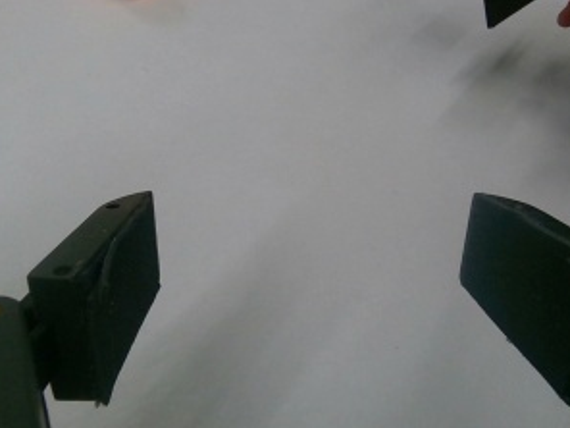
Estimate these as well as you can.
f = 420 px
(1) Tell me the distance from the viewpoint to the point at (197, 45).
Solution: 245 millimetres
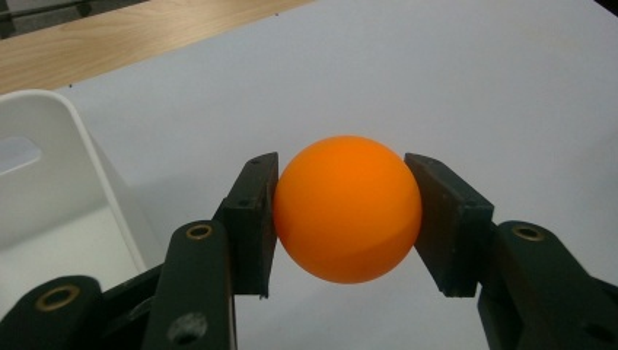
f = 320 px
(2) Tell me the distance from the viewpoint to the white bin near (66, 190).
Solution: 194 millimetres
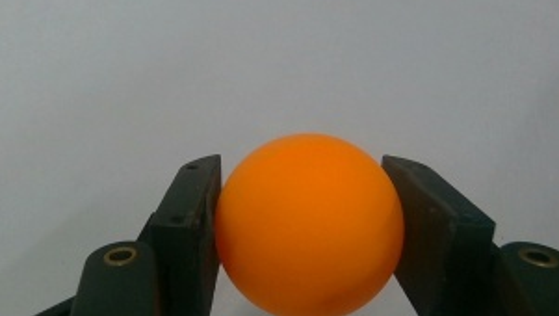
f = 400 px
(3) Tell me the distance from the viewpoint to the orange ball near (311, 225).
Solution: 76 millimetres
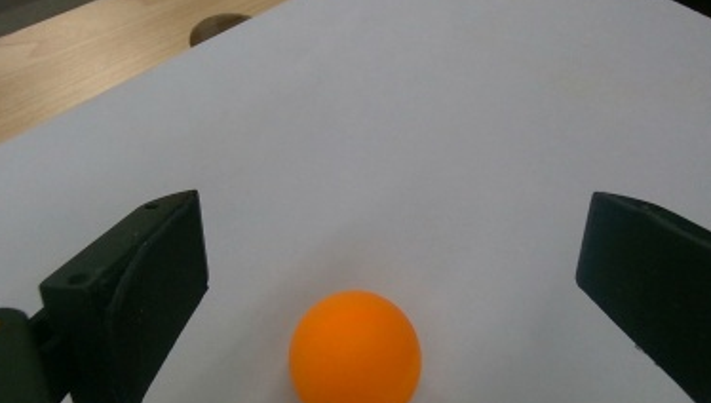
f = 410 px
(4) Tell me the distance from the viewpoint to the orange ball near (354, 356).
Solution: 114 millimetres
